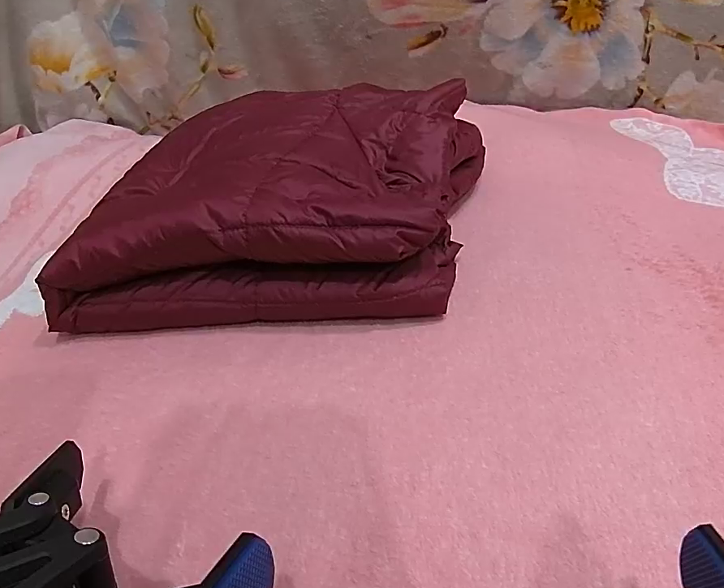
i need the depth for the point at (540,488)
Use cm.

15.7 centimeters

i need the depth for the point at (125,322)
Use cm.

26.4 centimeters

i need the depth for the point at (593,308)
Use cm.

24.6 centimeters

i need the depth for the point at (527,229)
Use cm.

33.2 centimeters

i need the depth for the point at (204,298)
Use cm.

25.5 centimeters

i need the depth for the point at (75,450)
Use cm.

15.6 centimeters

